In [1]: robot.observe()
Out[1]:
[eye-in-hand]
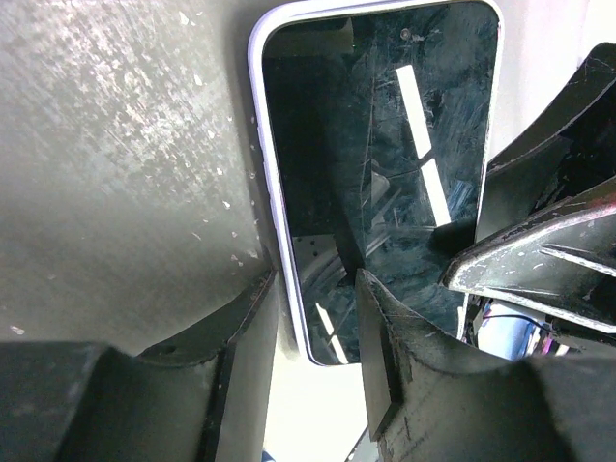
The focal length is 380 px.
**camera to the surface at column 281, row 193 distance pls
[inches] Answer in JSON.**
{"estimate_in": 5.2}

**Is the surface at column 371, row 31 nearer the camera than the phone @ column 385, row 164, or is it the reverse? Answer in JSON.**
{"estimate": "surface at column 371, row 31"}

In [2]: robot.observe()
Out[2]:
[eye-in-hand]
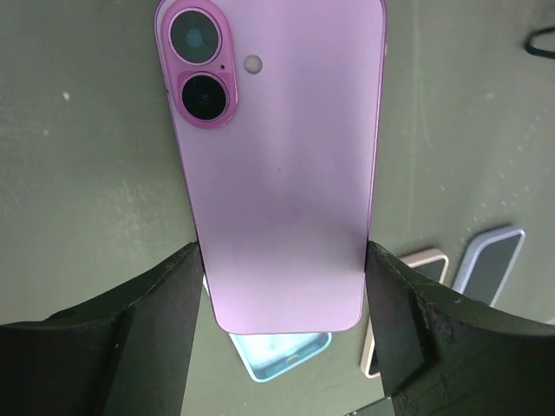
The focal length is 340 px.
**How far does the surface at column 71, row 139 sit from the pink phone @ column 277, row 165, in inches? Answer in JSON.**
{"estimate_in": 4.0}

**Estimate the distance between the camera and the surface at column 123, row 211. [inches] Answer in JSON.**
{"estimate_in": 7.0}

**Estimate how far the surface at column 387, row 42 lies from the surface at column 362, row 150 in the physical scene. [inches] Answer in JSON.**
{"estimate_in": 4.6}

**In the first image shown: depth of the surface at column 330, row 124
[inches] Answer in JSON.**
{"estimate_in": 5.0}

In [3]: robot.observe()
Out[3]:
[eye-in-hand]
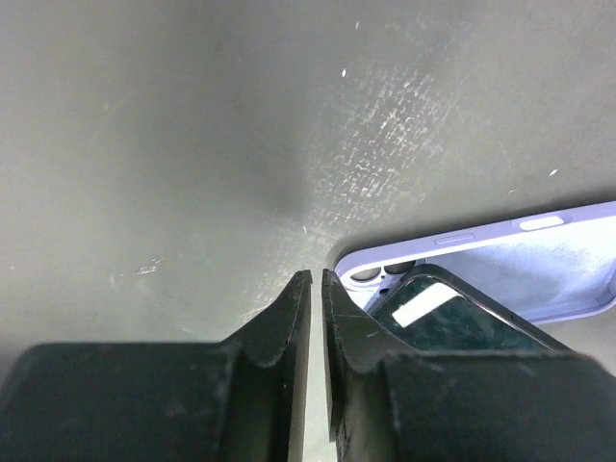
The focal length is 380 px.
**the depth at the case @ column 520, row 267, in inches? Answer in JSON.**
{"estimate_in": 7.8}

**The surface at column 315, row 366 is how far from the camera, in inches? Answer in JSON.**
{"estimate_in": 9.3}

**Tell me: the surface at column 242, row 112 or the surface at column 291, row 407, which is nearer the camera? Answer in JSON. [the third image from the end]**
{"estimate": "surface at column 242, row 112"}

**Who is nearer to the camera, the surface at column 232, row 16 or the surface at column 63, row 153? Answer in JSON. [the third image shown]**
{"estimate": "surface at column 232, row 16"}

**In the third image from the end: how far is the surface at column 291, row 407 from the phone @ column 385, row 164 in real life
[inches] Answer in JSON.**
{"estimate_in": 5.3}

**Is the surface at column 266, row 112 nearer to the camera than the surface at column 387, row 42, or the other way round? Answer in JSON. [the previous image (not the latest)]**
{"estimate": "surface at column 266, row 112"}

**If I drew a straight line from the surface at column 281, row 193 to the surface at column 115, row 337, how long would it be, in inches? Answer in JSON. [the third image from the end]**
{"estimate_in": 2.7}

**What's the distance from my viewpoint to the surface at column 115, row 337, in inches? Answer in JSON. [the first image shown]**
{"estimate_in": 4.3}

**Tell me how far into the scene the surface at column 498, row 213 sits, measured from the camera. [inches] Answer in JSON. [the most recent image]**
{"estimate_in": 6.9}

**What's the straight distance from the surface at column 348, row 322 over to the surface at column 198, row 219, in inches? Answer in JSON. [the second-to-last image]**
{"estimate_in": 3.4}

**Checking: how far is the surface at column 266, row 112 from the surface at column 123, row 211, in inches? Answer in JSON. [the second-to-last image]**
{"estimate_in": 4.3}

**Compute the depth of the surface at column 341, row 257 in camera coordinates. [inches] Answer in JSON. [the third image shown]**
{"estimate_in": 7.2}

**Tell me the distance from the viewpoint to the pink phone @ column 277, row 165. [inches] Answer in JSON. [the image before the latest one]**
{"estimate_in": 4.7}

